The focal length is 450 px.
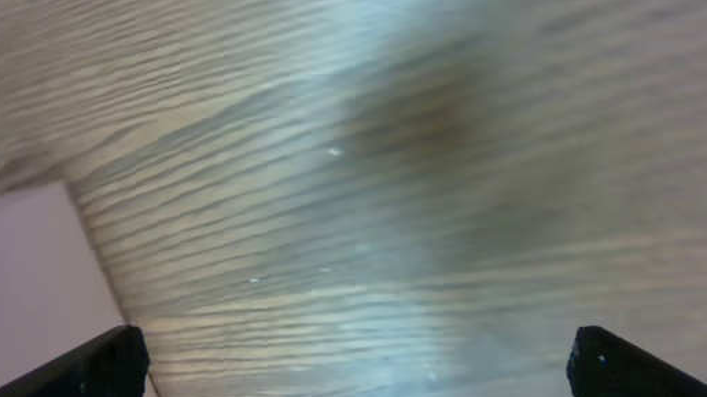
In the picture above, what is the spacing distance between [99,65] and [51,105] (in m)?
0.041

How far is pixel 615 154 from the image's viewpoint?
220mm

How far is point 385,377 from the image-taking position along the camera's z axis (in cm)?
28.2

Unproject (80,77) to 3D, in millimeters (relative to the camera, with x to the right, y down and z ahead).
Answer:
(-151, -67, 242)

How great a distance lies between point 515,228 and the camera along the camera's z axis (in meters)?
0.239

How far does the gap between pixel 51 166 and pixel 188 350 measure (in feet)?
0.470

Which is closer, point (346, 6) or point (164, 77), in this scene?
point (346, 6)

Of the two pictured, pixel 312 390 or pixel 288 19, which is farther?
pixel 312 390

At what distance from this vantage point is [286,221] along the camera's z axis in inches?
10.04

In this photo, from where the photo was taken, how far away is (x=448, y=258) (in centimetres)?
25.0

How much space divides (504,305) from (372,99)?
13.8 centimetres

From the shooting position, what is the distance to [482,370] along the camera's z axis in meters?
0.271

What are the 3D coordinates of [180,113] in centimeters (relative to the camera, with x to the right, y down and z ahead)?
(-9.5, -4.7, 24.2)

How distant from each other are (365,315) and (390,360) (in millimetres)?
35

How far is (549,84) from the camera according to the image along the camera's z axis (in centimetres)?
21.3

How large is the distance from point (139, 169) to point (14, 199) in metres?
0.063

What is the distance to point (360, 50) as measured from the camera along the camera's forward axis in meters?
0.219

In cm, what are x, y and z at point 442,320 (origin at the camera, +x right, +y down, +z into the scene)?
(5.2, 7.2, 26.3)

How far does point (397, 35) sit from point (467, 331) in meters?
0.172

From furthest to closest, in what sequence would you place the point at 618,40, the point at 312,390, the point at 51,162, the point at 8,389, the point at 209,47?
the point at 312,390
the point at 51,162
the point at 209,47
the point at 618,40
the point at 8,389

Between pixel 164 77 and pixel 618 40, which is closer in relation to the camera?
pixel 618 40

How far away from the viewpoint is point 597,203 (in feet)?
0.752

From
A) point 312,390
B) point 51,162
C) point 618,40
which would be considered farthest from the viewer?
point 312,390
